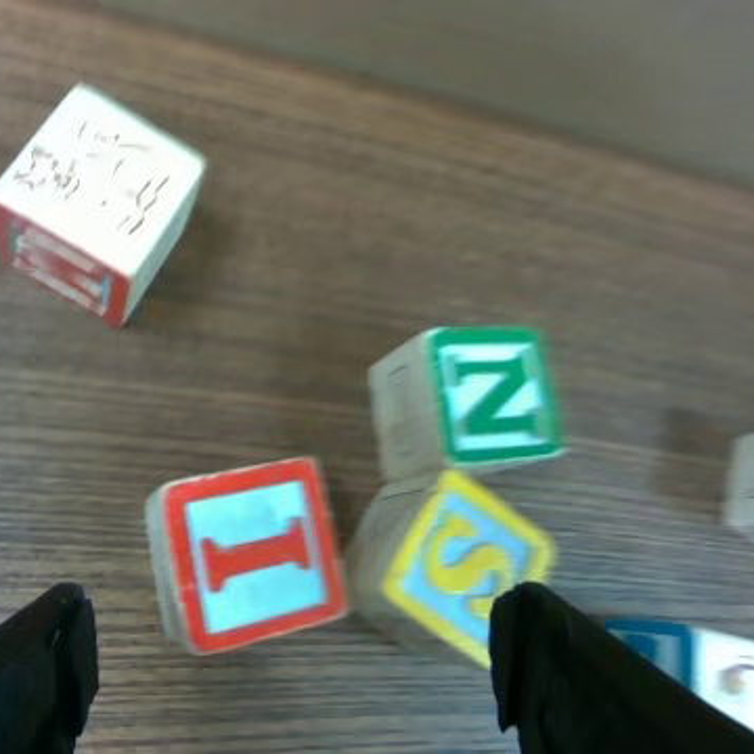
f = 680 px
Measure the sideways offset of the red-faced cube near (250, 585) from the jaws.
left 0.9 cm
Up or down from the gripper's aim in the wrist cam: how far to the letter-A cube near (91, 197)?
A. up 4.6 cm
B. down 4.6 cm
A.
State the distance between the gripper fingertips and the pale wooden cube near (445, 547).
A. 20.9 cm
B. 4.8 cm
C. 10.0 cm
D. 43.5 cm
B.
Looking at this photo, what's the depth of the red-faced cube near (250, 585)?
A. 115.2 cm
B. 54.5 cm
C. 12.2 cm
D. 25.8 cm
C.
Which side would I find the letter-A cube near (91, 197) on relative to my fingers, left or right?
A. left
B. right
A.
